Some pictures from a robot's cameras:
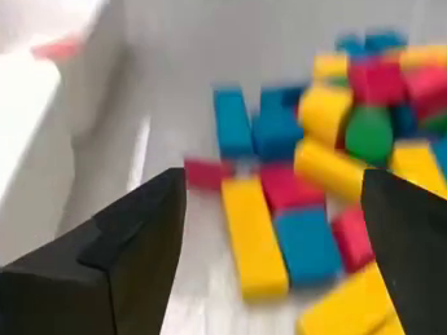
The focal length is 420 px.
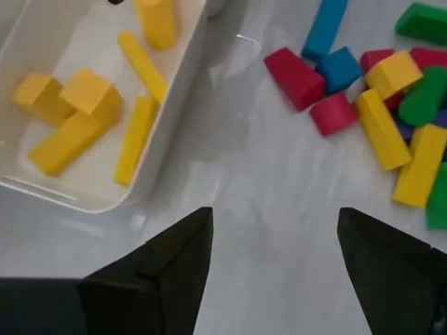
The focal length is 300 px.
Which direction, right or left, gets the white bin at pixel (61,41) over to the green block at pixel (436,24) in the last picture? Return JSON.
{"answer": "right"}
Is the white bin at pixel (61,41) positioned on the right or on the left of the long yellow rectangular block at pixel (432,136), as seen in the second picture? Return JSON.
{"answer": "left"}
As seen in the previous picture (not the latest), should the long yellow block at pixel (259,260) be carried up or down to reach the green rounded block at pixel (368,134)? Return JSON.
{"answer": "up"}
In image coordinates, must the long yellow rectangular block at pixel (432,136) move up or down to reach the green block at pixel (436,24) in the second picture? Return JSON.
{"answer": "up"}
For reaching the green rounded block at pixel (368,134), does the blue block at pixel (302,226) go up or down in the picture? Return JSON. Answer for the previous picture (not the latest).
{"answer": "up"}
